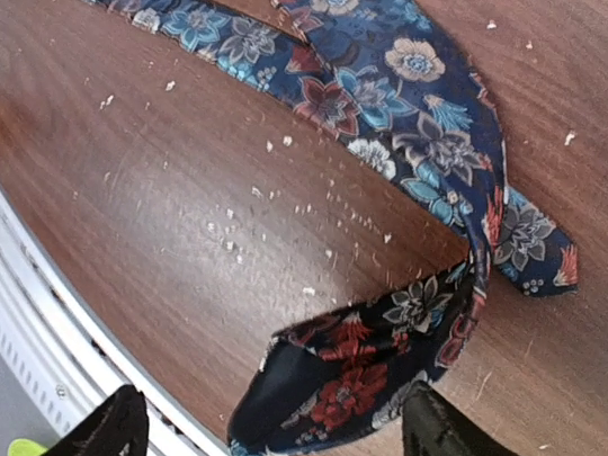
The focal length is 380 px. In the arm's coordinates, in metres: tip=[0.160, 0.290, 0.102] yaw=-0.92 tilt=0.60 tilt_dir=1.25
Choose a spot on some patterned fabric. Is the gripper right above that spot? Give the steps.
Patterned fabric: at (377, 76)
Going straight down, the gripper lands at: (333, 336)
Error right in the picture ≈ 0.023 m
Error up in the picture ≈ 0.117 m
Picture right, in the arm's axes = (cos(yaw), sin(yaw)) = (cos(-0.92), sin(-0.92)) = (0.606, -0.796)
Picture up, in the arm's axes = (-sin(yaw), cos(yaw)) = (0.796, 0.606)
Move = error right × picture right + error up × picture up = 0.023 × (0.606, -0.796) + 0.117 × (0.796, 0.606) = (0.107, 0.053) m
New position = tip + move = (0.160, 0.290) + (0.107, 0.053) = (0.267, 0.343) m
Distance to move = √(0.107² + 0.053²) = 0.119 m
Lined up (within 0.02 m)? 0.119 ≥ 0.02, so no
